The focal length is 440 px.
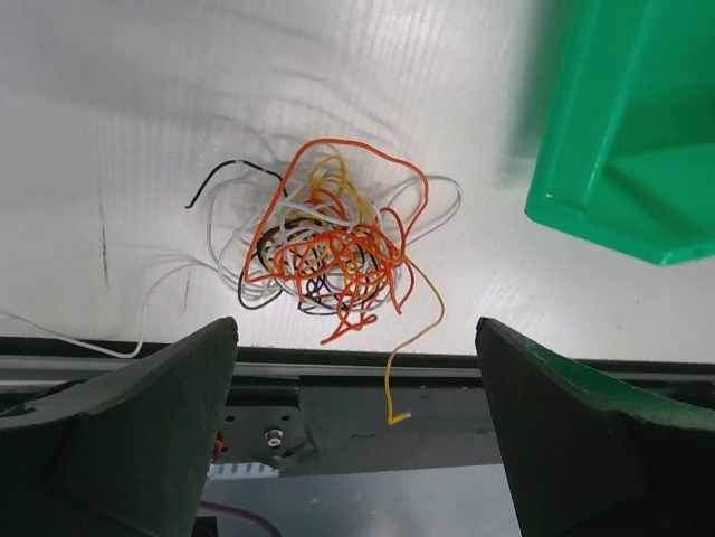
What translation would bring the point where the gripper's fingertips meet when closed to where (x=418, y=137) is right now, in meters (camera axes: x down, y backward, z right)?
(-0.085, -0.066, 0.030)

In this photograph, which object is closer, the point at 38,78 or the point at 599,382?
the point at 599,382

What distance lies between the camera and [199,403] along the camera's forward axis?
0.376ft

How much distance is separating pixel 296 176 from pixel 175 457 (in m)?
0.146

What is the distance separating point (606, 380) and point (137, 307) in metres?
0.235

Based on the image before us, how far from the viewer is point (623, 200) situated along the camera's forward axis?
0.217m

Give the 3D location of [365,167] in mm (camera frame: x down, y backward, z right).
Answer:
(-54, -220, 3)

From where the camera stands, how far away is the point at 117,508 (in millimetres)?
77

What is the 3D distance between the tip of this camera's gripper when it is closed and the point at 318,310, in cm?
12.9

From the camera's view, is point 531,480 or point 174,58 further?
point 174,58

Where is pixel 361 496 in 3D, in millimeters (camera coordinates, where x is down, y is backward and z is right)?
(231, -458, 1)

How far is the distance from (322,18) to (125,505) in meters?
0.175

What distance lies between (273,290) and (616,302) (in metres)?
0.265

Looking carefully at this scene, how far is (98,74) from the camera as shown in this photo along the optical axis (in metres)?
0.170

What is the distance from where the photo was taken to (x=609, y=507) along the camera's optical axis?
0.071m

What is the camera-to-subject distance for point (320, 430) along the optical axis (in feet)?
1.170

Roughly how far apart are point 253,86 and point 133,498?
159 mm

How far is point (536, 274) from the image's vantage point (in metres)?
0.299

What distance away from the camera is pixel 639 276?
0.326m

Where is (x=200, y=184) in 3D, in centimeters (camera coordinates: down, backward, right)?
(-4.3, -20.7, -7.6)

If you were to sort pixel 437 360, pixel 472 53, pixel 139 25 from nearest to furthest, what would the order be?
pixel 139 25 → pixel 472 53 → pixel 437 360

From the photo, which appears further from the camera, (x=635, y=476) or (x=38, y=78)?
(x=38, y=78)

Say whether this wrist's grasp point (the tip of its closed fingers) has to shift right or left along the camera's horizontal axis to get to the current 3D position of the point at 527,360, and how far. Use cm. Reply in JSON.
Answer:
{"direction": "right", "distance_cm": 4.2}

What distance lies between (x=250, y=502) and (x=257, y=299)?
0.261m

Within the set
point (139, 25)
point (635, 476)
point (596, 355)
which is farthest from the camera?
point (596, 355)

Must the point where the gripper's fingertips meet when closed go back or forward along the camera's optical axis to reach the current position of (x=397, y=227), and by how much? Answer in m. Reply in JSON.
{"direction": "forward", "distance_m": 0.098}

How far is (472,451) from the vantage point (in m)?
0.441
